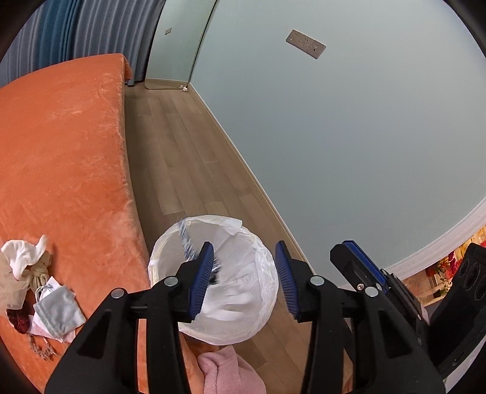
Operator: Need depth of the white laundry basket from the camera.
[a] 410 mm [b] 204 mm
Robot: [a] 410 mm
